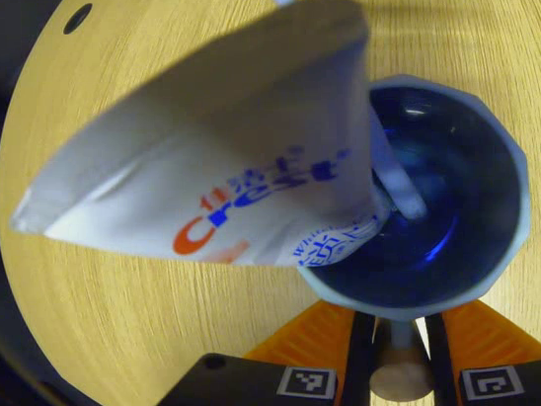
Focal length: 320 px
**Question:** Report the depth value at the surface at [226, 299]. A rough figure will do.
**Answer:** 22 centimetres

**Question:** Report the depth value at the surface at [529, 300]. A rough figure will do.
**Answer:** 15 centimetres

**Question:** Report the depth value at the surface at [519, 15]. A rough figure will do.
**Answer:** 15 centimetres

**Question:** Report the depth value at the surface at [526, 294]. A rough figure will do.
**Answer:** 15 centimetres

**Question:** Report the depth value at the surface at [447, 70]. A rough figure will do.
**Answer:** 18 centimetres

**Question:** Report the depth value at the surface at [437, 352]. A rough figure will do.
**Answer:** 8 centimetres

